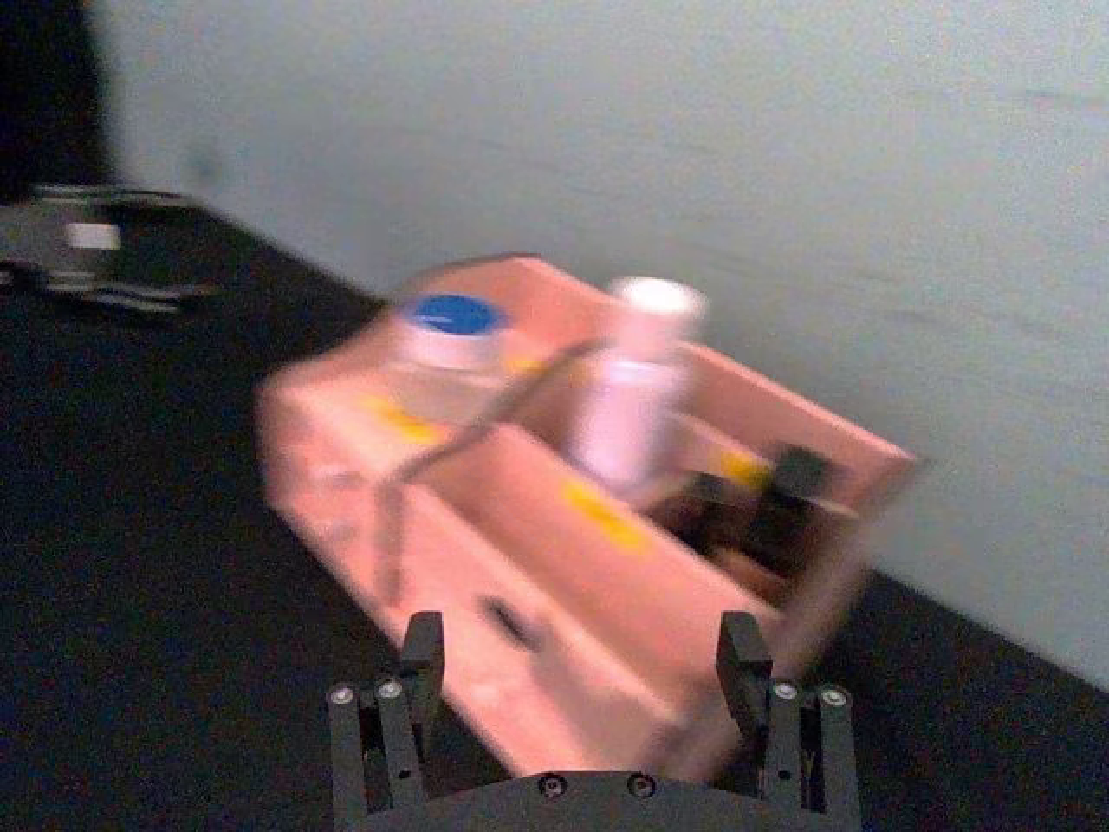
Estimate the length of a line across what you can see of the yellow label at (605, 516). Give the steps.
Real size ≈ 4.4 cm
Endpoints: (567, 482), (638, 546)
Apparent size = √((638 − 567)² + (546 − 482)²) = 96 px
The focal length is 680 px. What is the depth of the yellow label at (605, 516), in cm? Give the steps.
Depth = focal length × real size ÷ apparent size = 680 × 4.4 ÷ 96 = 31.2 cm
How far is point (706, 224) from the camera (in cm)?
45.4
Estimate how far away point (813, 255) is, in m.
0.418
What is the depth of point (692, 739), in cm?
22.8
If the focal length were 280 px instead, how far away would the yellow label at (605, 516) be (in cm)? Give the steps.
Depth = focal length × real size ÷ apparent size = 280 × 4.4 ÷ 96 = 12.8 cm
